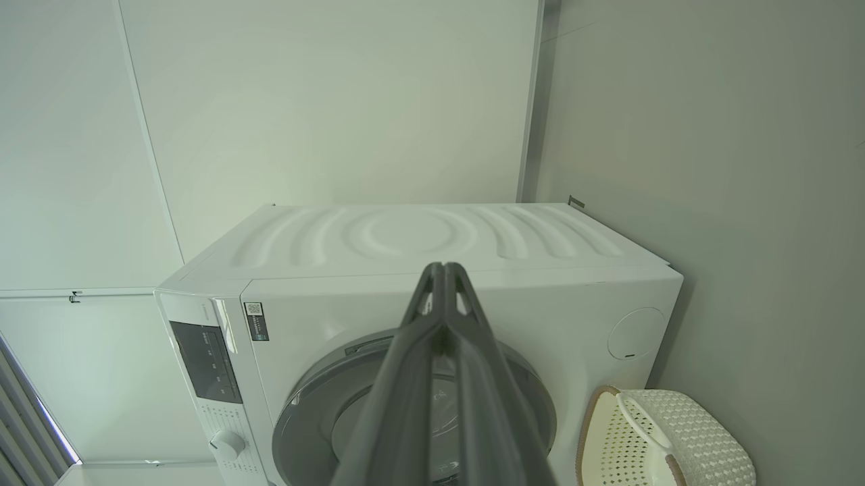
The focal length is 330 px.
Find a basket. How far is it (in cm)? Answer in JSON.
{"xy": [656, 443], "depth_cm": 45.1}
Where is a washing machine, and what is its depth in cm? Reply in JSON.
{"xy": [284, 304], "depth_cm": 46.6}
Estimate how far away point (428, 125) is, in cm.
102.6
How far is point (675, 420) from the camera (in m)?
0.507
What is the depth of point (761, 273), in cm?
45.1
